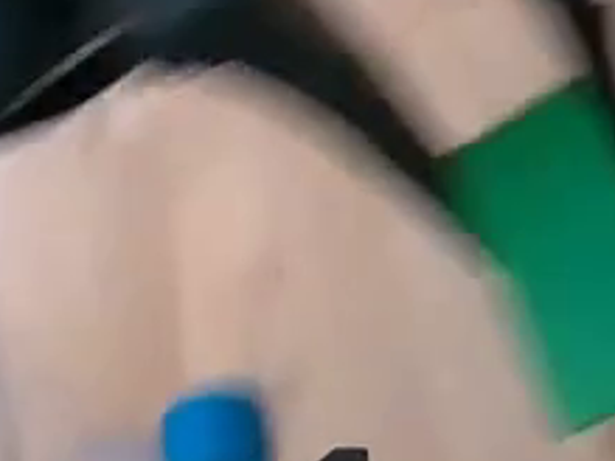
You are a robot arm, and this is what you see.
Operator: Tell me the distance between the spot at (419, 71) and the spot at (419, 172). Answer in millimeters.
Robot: Roughly 208mm.
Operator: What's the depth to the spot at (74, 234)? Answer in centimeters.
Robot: Roughly 43.4cm.
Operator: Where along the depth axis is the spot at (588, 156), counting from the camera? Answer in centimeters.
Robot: Roughly 16.9cm.
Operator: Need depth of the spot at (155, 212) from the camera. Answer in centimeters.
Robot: Roughly 41.6cm.
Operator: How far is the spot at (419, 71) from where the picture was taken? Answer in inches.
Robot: Roughly 15.1in.
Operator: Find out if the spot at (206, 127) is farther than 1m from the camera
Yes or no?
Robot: No.
